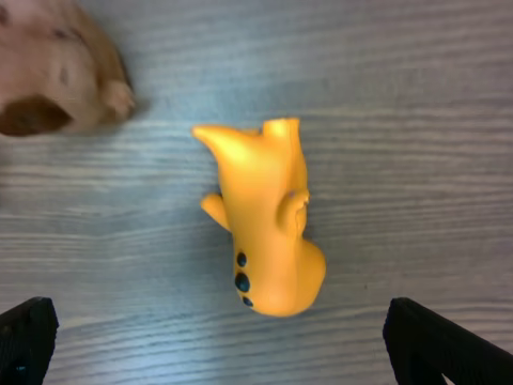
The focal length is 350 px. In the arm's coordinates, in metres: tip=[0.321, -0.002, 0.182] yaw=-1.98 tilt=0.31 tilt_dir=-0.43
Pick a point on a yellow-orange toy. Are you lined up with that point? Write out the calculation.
Yellow-orange toy: at (259, 208)
Spot straight below the gripper: (214, 209)
Gap right in the image ~ 0.029 m
Gap up in the image ~ 0.008 m
Image right, in the arm's axes = (cos(yaw), sin(yaw)) = (cos(-1.98), sin(-1.98)) = (-0.398, -0.917)
Image up, in the arm's axes = (-sin(yaw), cos(yaw)) = (0.917, -0.398)
Move = gap right * image right + gap up * image up = 0.029 * (-0.398, -0.917) + 0.008 * (0.917, -0.398) = (-0.004, -0.030) m
New position = tip + move = (0.321, -0.002) + (-0.004, -0.030) = (0.317, -0.032) m
Length of the move = sqrt((-0.004)**2 + (-0.030)**2) = 0.030 m
Lined up (within 0.02 m)? 0.030 >= 0.02, so no
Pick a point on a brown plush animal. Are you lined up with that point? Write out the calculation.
Brown plush animal: at (43, 74)
Spot straight below the gripper: (214, 209)
Gap right in the image ~ -0.090 m
Gap up in the image ~ 0.084 m
Image right, in the arm's axes = (cos(yaw), sin(yaw)) = (cos(-1.98), sin(-1.98)) = (-0.398, -0.917)
Image up, in the arm's axes = (-sin(yaw), cos(yaw)) = (0.917, -0.398)
Move = gap right * image right + gap up * image up = -0.090 * (-0.398, -0.917) + 0.084 * (0.917, -0.398) = (0.113, 0.049) m
New position = tip + move = (0.321, -0.002) + (0.113, 0.049) = (0.434, 0.047) m
Length of the move = sqrt(0.113**2 + 0.049**2) = 0.123 m
Lined up (within 0.02 m)? 0.123 >= 0.02, so no
